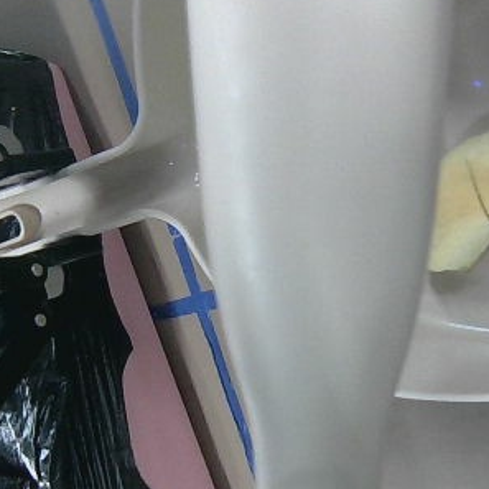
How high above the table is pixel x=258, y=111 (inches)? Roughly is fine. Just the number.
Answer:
7
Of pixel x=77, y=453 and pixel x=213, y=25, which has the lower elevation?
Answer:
pixel x=77, y=453
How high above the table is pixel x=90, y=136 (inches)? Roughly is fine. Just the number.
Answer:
0
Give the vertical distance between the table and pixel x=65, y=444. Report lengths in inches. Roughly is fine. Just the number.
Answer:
4
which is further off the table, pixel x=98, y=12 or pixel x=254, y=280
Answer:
pixel x=254, y=280
